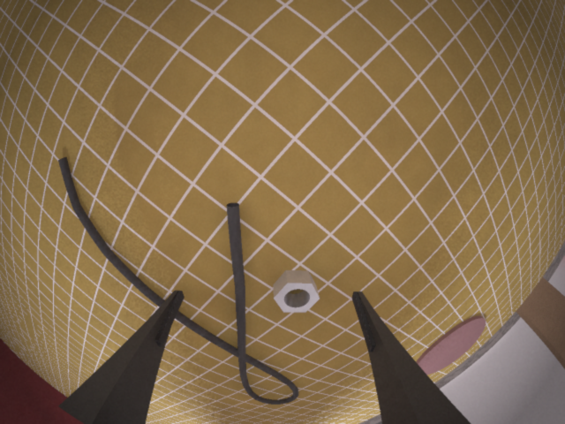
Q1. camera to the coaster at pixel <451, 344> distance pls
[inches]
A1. 6.1

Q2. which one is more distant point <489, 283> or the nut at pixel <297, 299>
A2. point <489, 283>

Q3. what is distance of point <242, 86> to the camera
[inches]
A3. 3.0

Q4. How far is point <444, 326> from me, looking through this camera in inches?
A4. 5.7

